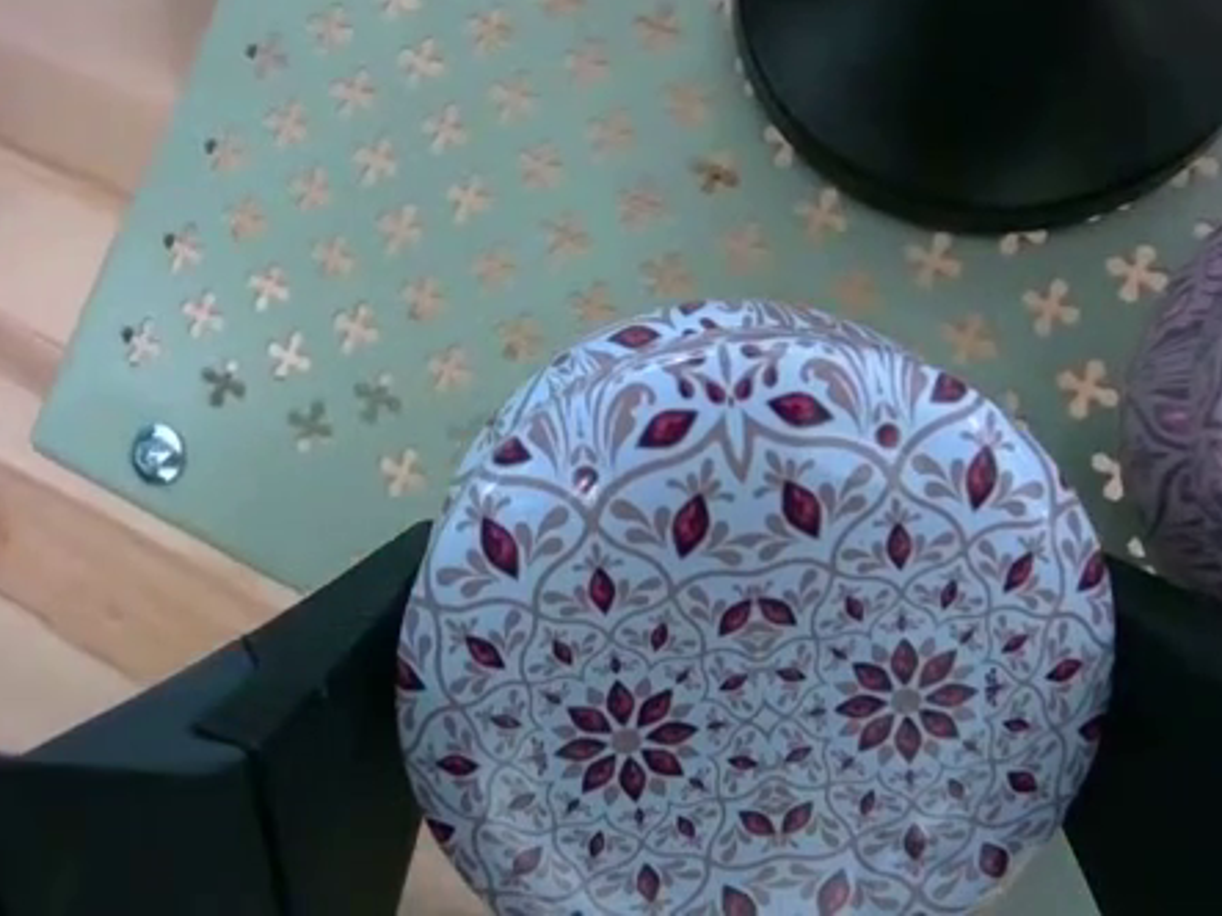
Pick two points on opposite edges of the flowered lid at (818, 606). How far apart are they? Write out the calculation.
Actual size ≈ 5.7 cm
Edge pixels: (408, 609), (1109, 605)
Size in the image = √((1109 - 408)² + (609 - 605)²) = 701 px
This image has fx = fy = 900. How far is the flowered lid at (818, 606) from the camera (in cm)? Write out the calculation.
Depth = focal length × actual size / size in the image = 900 × 5.7 / 701 = 7.3 cm
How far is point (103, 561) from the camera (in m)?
0.292
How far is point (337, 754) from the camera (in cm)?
7.1
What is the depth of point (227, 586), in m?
0.283
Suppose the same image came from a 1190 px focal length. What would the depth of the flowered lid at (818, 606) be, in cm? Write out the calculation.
Depth = focal length × actual size / size in the image = 1190 × 5.7 / 701 = 9.7 cm
